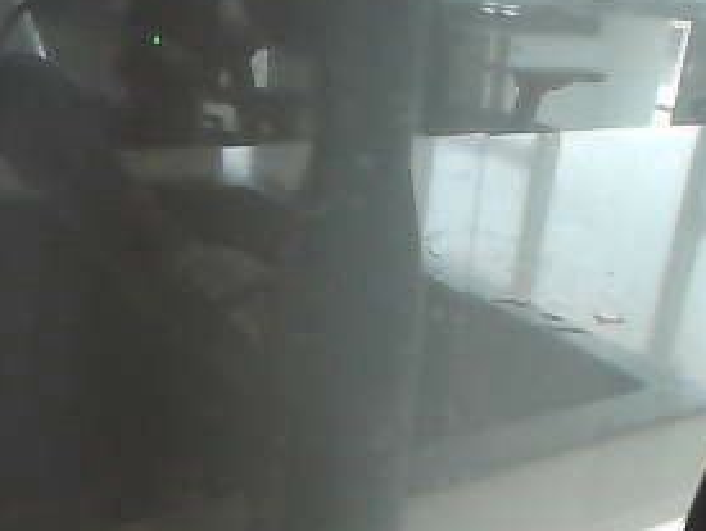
Q1. Could you check if the surface at x=106, y=345 is closer to the camera than 10 centimetres? (yes/no)
A1. No

Q2. Find which of the surface at x=363, y=375 and the surface at x=648, y=329 lies farther from the camera.
A2. The surface at x=648, y=329

Q3. Which is at a greater distance from the camera, the surface at x=150, y=429 or the surface at x=581, y=514?
A3. The surface at x=581, y=514

Q4. How distant is the surface at x=132, y=332 from the surface at x=150, y=429? A rough figure will do.
A4. Roughly 2 centimetres

Q5. Could you estimate how far the surface at x=132, y=332 is from the camera? A rough figure will do.
A5. Roughly 19 centimetres

Q6. Give me the direct distance from the surface at x=363, y=375 to the surface at x=704, y=180. A rough figure will do.
A6. Roughly 10 centimetres

